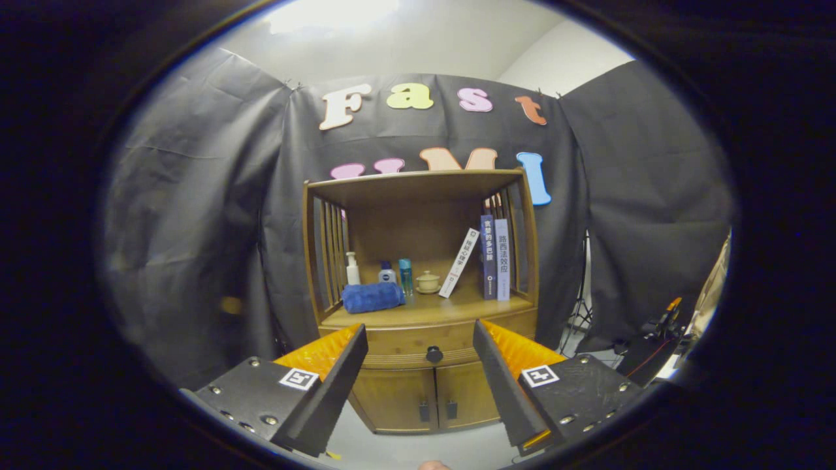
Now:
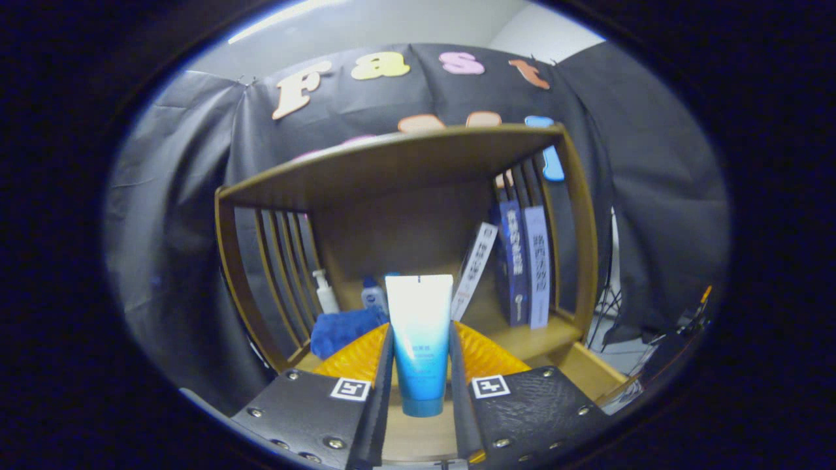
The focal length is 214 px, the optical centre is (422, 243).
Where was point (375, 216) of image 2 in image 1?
[396, 218]
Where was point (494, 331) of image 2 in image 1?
[474, 301]
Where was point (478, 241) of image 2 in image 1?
[466, 239]
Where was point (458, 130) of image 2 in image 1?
[461, 171]
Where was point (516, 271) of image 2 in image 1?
[488, 258]
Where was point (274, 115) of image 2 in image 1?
[321, 126]
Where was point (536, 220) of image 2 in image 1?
[501, 226]
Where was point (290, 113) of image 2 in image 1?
[335, 128]
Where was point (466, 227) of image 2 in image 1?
[459, 229]
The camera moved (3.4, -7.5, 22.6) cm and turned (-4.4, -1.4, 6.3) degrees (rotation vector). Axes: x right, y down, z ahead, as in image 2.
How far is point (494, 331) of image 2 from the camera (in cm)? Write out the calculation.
Same point in image 1: (474, 301)
Lens distortion: too large to triangulate
Depth ≈ 37.4 cm
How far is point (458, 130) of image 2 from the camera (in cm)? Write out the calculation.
Same point in image 1: (461, 171)
Lens distortion: too large to triangulate
Depth ≈ 23.3 cm
